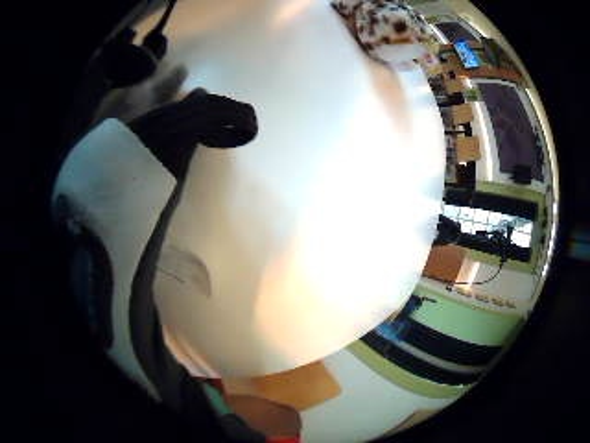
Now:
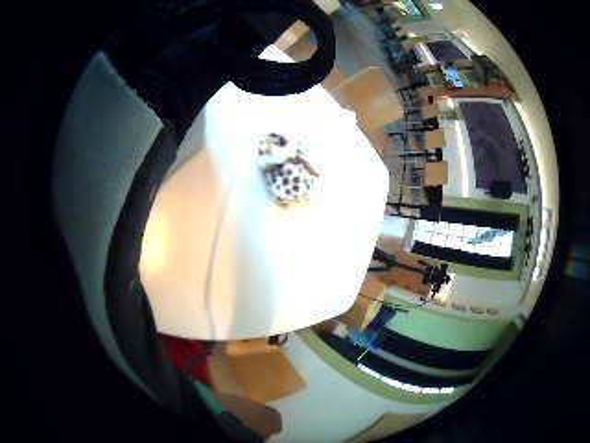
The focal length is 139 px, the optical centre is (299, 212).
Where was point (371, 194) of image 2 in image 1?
[438, 140]
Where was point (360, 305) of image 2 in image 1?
hidden
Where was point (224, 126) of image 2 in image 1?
out of view
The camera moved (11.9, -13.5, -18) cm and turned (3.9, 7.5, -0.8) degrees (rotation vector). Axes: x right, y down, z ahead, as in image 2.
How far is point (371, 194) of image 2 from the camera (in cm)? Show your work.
In image 1: (438, 140)
Lens distortion: too large to triangulate
Estimated depth ≈ 54.7 cm
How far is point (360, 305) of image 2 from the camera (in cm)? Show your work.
In image 1: hidden, so can't triangulate
Estimated depth ≈ 160.2 cm
